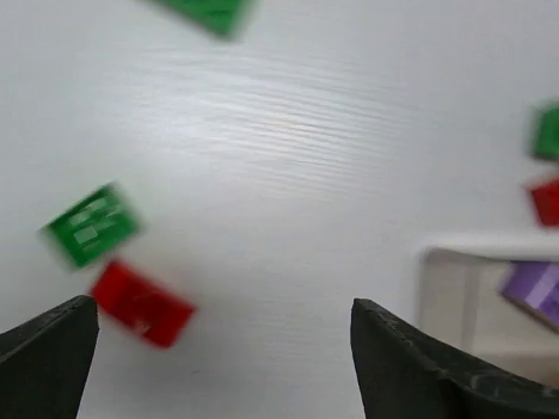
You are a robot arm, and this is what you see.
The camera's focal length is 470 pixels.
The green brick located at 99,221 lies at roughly 0.277 m from the camera.
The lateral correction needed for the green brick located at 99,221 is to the left.
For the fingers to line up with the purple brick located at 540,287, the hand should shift 0.204 m right.
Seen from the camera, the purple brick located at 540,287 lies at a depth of 0.306 m.
